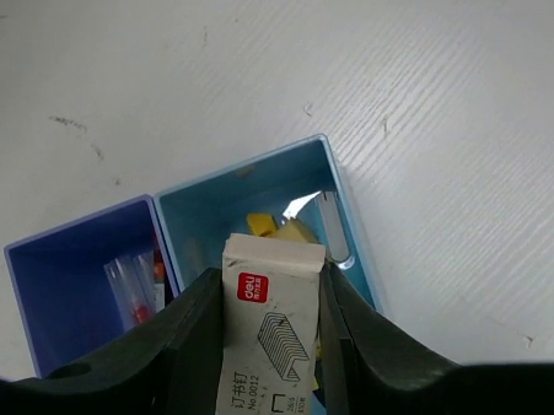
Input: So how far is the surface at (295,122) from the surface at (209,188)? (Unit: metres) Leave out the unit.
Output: 0.079
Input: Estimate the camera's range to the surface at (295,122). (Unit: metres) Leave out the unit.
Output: 0.265
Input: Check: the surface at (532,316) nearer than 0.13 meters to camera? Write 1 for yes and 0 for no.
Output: 0
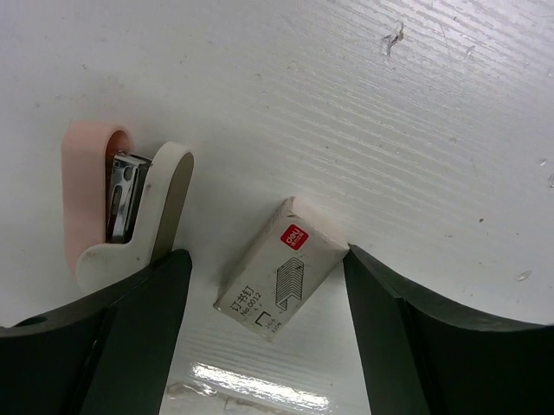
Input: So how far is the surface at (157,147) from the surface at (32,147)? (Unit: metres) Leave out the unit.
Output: 0.050
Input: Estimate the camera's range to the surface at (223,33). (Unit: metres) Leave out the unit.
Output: 0.121
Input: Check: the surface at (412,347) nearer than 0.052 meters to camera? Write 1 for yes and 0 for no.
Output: 0
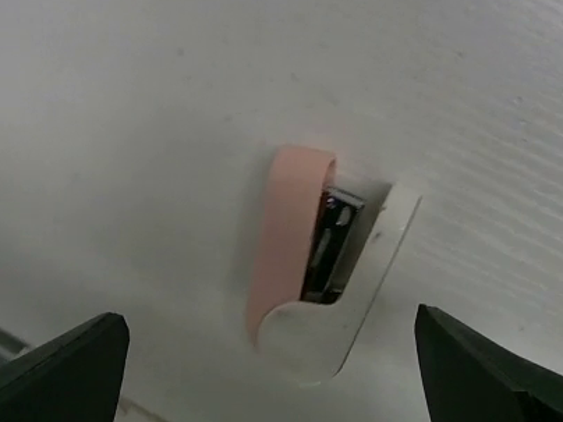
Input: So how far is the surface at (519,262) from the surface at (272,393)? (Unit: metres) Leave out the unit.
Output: 0.093
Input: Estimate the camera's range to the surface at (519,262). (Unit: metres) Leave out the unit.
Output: 0.162
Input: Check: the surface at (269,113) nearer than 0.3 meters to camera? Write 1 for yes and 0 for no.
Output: 1
